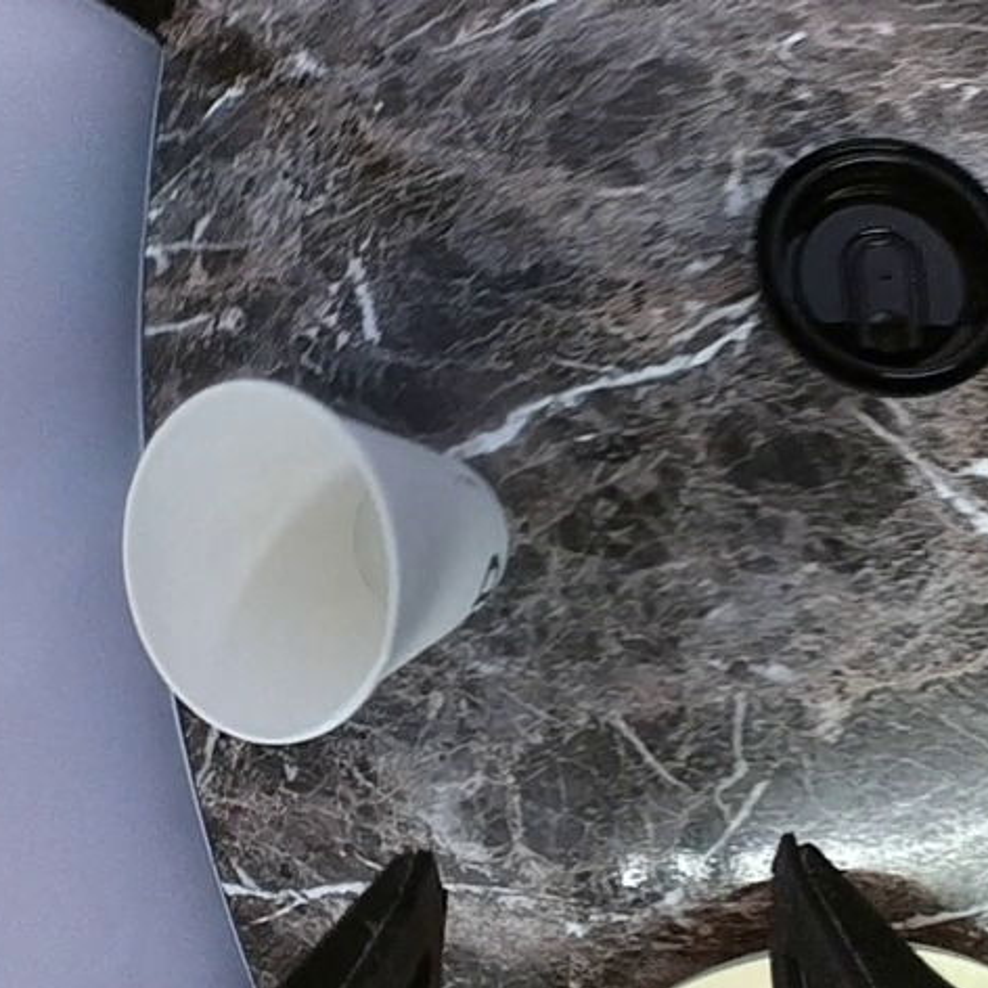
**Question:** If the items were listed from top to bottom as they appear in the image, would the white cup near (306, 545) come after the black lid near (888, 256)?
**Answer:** yes

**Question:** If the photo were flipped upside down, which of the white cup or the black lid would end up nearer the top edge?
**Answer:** the white cup

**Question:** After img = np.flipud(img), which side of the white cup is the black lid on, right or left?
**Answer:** right

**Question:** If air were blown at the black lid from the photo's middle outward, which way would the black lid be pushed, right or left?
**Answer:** right

